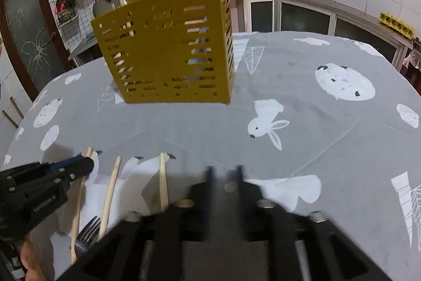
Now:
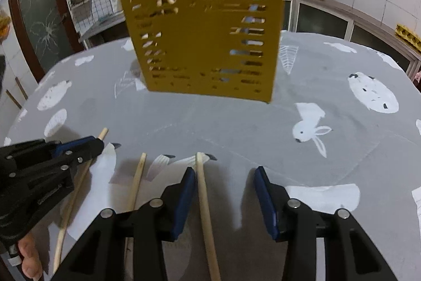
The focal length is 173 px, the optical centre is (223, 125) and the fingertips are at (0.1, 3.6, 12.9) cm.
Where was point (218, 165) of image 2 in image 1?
[177, 163]
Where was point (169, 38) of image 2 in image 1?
[136, 56]
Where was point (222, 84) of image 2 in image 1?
[183, 91]
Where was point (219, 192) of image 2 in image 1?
[179, 187]
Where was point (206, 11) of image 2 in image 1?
[165, 27]
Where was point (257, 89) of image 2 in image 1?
[214, 92]
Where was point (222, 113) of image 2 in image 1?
[184, 117]
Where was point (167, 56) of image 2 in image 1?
[136, 71]
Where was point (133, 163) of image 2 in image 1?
[111, 165]
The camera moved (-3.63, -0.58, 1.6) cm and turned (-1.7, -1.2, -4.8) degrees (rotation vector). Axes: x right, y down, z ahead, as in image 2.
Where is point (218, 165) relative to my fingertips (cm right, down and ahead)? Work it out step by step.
Same point in image 1: (177, 163)
Lens distortion: small
Without the rotation = (177, 163) rotated by (1.7, 1.2, 4.8) degrees = (178, 154)
Shift in x = 178 - 218 = -40 px
Pixels from centre = 178 - 223 = -45 px
Depth = (focal length * move right - pixels from centre * move ahead) / shift = (173 * (-3.63) - (-45) * 1.6) / (-40) = (-627.99 - (-72)) / (-40) = -555.99 / (-40) = 13.9 cm
Right of the camera = (x - centre x) * depth / focal length = (218 - 223) * 13.9 / 173 = -0.4 cm
Down from the camera = (y - centre y) * depth / focal length = (165 - 125) * 13.9 / 173 = 3.2 cm
Offset = (right, down, depth) - fingertips = (-0.4, 3.2, 13.9) - (0.1, 3.6, 12.9) = (-0.5, -0.4, 1.0) cm
If I closed now, would that point be between the fingertips? maybe
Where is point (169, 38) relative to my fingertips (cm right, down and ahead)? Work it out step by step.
Same point in image 1: (136, 56)
Lens distortion: too large to triangulate
Depth by eye: about 14.5 cm
Right of the camera: about -5.2 cm
Down from the camera: about -8.3 cm
Offset = (right, down, depth) - fingertips = (-5.2, -8.3, 14.5) - (0.1, 3.6, 12.9) = (-5.3, -11.9, 1.6) cm
If I closed now, would that point be between the fingertips? no
